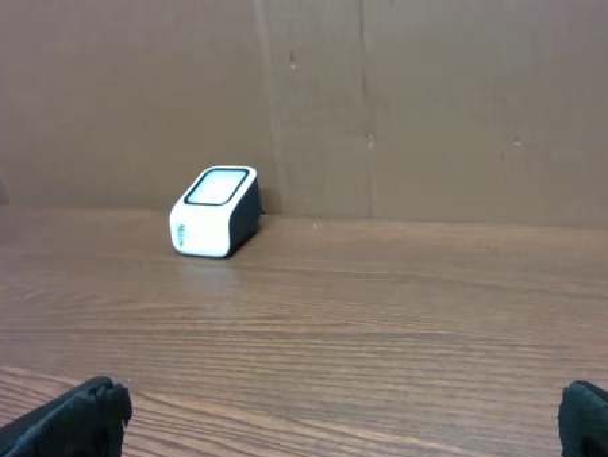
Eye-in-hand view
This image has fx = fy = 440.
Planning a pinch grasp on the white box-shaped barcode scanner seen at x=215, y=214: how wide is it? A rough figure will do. Just about 12 centimetres.
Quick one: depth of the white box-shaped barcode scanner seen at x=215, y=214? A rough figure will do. Approximately 55 centimetres.
